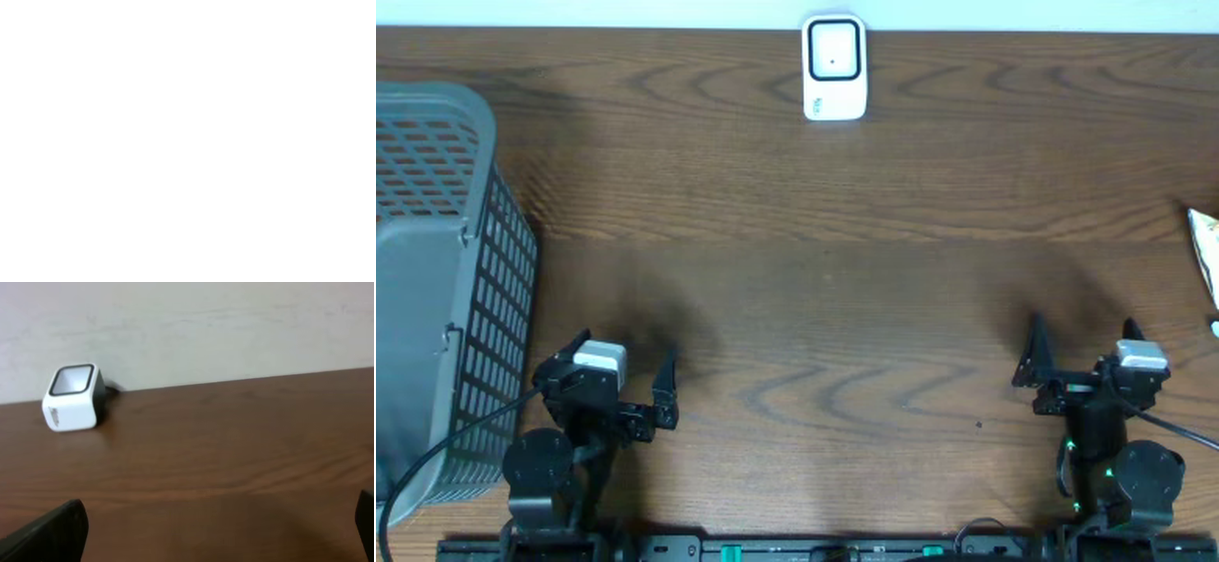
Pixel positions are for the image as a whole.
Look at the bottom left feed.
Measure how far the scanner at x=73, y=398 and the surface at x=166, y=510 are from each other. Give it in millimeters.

264

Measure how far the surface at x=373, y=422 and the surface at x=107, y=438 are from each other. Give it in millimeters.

428

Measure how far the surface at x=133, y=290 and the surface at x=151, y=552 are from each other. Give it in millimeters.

457

